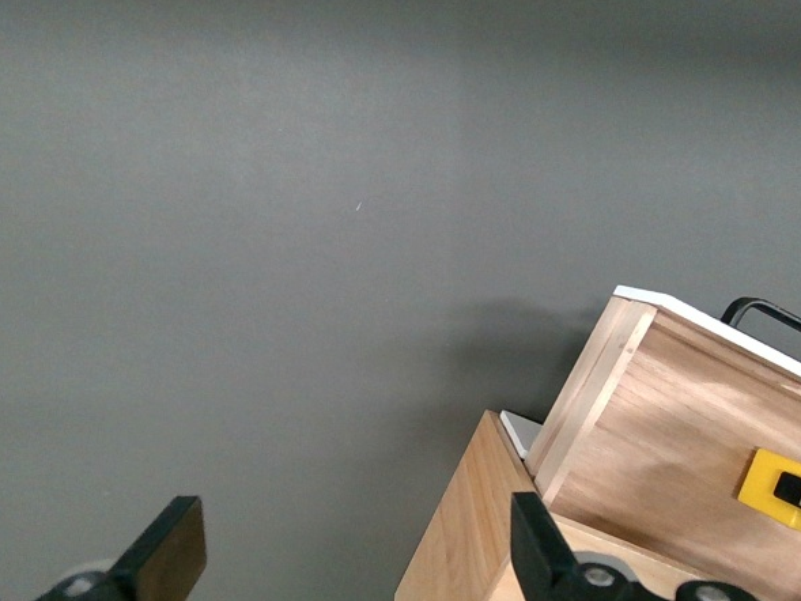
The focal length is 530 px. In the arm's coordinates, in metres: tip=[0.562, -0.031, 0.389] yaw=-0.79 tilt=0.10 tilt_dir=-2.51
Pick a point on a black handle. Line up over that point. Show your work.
Black handle: at (740, 306)
Spot straight below the gripper: (388, 320)
Gap right in the image ≈ 0.280 m
Gap up in the image ≈ 0.028 m
Image right, in the arm's axes = (cos(yaw), sin(yaw)) = (cos(-0.79), sin(-0.79)) = (0.704, -0.710)
Image up, in the arm's axes = (-sin(yaw), cos(yaw)) = (0.710, 0.704)
Move = gap right × image right + gap up × image up = 0.280 × (0.704, -0.710) + 0.028 × (0.710, 0.704) = (0.217, -0.179) m
New position = tip + move = (0.562, -0.031) + (0.217, -0.179) = (0.779, -0.210) m
Distance to move = √(0.217² + (-0.179)²) = 0.281 m
Lined up already (within 0.02 m)? 0.281 ≥ 0.02, so no
